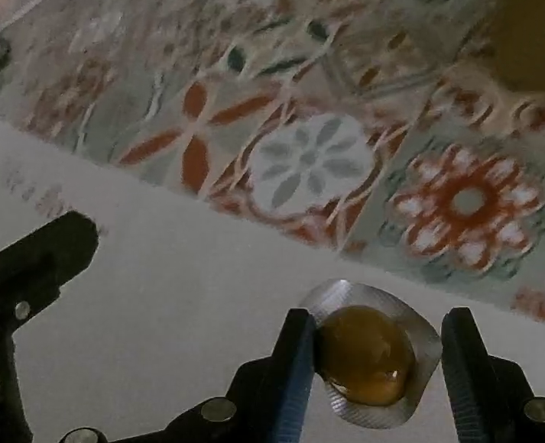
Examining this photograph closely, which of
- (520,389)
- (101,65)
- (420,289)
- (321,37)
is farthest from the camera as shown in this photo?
(101,65)

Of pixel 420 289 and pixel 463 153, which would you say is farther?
pixel 463 153

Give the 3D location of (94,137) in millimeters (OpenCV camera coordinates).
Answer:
(-140, -61, 342)

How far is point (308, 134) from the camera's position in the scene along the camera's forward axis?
27.1 centimetres

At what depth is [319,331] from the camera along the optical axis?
114 millimetres

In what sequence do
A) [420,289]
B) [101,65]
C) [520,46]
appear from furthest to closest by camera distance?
1. [101,65]
2. [520,46]
3. [420,289]

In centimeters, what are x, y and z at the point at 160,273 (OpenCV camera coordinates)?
(-5.9, 2.7, 24.0)

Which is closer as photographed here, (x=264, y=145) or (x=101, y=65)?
(x=264, y=145)

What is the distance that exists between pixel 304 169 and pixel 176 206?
76 mm

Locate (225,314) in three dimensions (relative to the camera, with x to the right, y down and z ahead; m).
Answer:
(-0.022, 0.042, 0.214)

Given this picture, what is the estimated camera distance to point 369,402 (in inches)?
4.16

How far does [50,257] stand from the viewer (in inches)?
4.42

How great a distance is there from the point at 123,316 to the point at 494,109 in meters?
0.23

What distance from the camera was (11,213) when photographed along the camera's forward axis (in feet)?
1.05

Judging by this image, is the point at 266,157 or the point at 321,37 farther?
the point at 321,37

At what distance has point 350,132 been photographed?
26.2 centimetres

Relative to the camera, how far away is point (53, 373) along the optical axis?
22.2cm

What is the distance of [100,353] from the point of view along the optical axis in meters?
0.22

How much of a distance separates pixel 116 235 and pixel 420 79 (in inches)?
8.15

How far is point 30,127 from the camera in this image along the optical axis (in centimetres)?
39.4

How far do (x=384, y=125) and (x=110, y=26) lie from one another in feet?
1.26

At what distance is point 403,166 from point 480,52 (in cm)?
11.5
